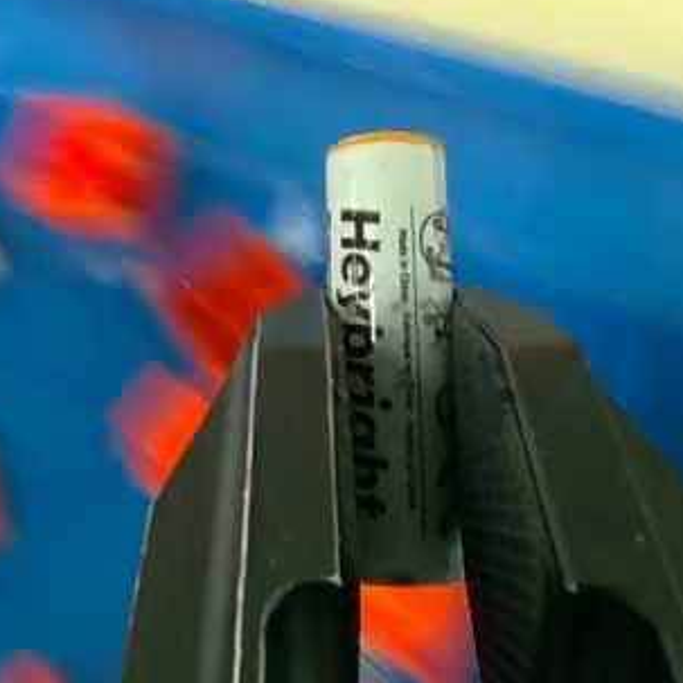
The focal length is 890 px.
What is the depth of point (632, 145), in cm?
17.4
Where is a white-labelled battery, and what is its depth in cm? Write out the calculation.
Location: (388, 251)
Edge pixels: (386, 133), (397, 582)
Span in pixels = sqrt((397 - 386)^2 + (582 - 133)^2) = 449 px
True span: about 4.5 cm
Distance = focal length * true span / span in pixels = 890 * 4.5 / 449 = 8.9 cm
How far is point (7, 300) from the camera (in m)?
0.234
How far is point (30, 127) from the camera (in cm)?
25.7
